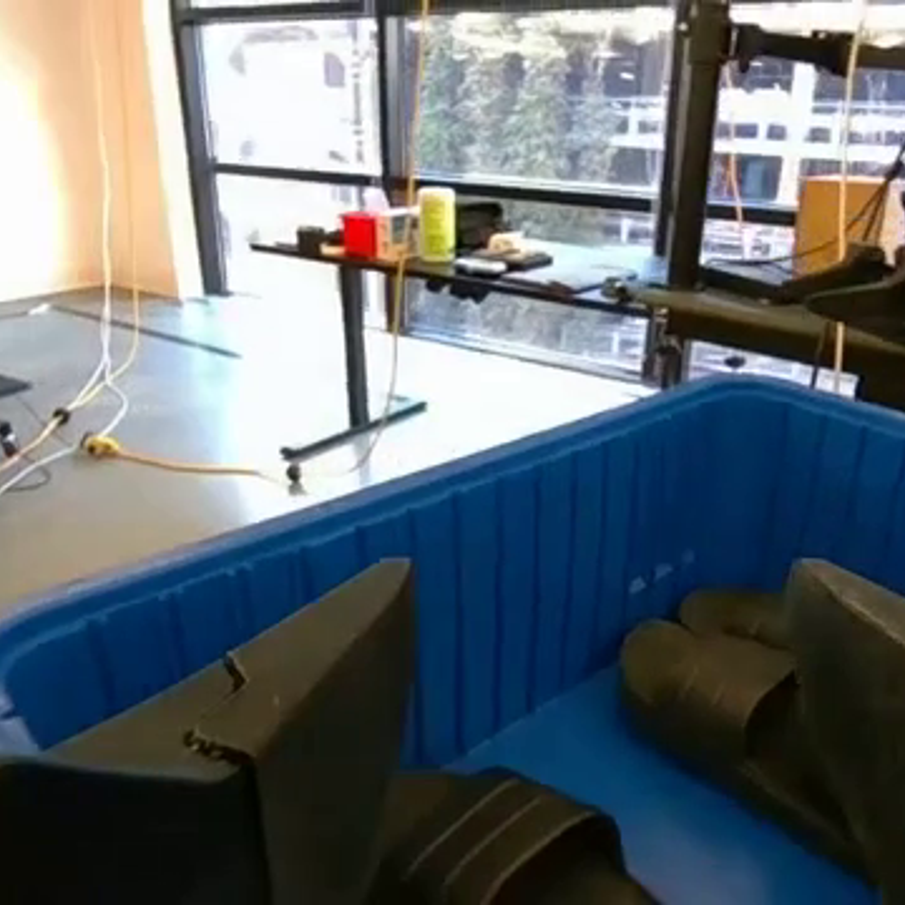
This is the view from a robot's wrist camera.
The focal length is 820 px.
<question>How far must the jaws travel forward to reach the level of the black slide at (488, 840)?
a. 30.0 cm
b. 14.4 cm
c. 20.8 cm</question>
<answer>c.</answer>
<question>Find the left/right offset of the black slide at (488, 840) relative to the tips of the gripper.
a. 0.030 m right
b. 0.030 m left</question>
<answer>b.</answer>
